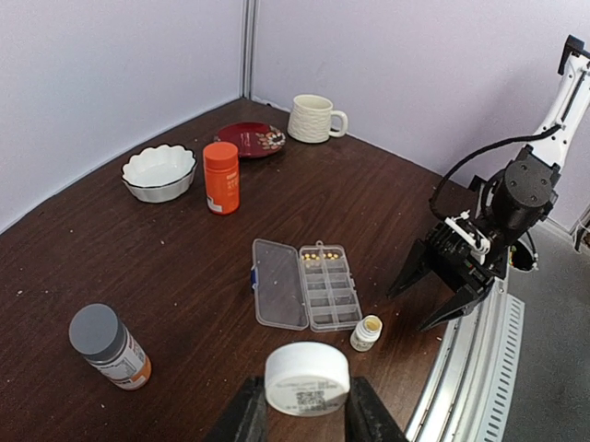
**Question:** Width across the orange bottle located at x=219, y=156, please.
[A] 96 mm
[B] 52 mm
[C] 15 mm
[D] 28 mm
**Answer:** [B]

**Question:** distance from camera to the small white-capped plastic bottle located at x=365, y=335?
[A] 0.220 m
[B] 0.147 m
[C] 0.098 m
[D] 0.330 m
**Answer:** [D]

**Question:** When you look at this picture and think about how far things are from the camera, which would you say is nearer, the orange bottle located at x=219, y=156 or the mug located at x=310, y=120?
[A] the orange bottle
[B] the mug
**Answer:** [A]

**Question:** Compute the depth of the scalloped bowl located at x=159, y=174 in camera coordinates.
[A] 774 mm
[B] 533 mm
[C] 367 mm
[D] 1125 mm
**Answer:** [B]

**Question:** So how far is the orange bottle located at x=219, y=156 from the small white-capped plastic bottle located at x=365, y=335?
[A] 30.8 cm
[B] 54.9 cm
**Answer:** [A]

